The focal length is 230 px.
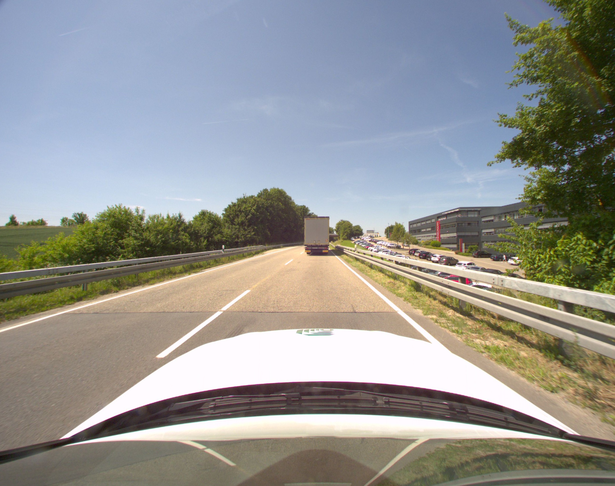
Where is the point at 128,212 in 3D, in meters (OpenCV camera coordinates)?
(-18.46, -2.91, 23.16)

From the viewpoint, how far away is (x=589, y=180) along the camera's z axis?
632 cm

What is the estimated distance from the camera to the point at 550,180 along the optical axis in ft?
27.6

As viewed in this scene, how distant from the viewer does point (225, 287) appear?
8020 millimetres

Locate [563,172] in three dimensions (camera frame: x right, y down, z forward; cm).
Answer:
(839, -226, 767)

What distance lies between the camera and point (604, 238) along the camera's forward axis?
5493 mm

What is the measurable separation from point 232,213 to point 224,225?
114 inches

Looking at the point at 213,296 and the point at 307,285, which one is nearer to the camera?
the point at 213,296

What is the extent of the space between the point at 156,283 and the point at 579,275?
13.5 m

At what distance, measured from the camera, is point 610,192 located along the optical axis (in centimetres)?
601

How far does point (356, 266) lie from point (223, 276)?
7.38m

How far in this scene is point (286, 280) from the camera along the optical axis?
367 inches

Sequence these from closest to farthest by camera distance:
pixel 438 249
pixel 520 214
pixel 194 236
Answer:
1. pixel 520 214
2. pixel 194 236
3. pixel 438 249

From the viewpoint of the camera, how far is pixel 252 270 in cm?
1282

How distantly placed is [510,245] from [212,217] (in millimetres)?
39183

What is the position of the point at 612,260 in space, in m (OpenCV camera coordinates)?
(6.80, 0.42, 5.20)

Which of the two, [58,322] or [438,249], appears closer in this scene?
[58,322]

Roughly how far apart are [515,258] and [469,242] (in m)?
78.3

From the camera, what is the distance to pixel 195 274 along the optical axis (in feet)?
39.5

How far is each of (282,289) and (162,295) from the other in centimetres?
359

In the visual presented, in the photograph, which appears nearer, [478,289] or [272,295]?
[478,289]

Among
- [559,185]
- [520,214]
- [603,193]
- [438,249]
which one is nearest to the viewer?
[603,193]

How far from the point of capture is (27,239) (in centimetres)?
4155
